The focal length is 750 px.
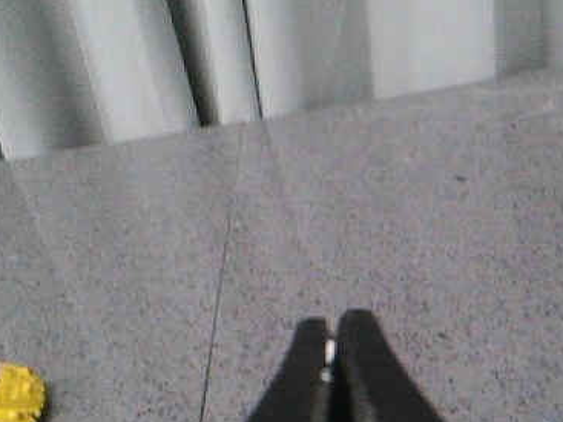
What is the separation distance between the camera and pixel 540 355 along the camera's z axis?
1.195ft

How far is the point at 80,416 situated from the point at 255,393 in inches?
3.54

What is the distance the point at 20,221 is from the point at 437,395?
14.91 inches

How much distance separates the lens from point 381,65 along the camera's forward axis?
71.3 centimetres

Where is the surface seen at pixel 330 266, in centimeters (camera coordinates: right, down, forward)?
(3.0, 3.4, 46.8)

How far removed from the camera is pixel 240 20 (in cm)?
66.9

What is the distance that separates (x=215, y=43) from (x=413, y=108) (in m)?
0.187

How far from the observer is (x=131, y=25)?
66.0 cm

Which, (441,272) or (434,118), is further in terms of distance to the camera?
(434,118)

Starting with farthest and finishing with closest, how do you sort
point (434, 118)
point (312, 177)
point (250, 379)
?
point (434, 118)
point (312, 177)
point (250, 379)

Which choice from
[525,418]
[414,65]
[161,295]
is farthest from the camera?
[414,65]

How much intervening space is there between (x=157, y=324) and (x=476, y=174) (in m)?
0.245

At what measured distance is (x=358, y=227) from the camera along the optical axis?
1.645 ft

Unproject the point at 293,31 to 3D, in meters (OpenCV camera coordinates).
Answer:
(0.011, -0.162, 0.674)

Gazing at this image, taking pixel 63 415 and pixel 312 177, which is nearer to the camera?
pixel 63 415

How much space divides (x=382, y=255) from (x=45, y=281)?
8.87 inches

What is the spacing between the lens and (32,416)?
0.390 meters

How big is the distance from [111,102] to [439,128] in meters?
0.305

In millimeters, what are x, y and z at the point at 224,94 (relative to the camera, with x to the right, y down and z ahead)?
(-53, -108, 701)

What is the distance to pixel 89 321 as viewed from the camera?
0.468 m

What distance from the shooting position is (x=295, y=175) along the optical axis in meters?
0.585

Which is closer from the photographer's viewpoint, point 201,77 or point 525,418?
point 525,418

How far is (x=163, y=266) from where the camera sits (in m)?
0.507
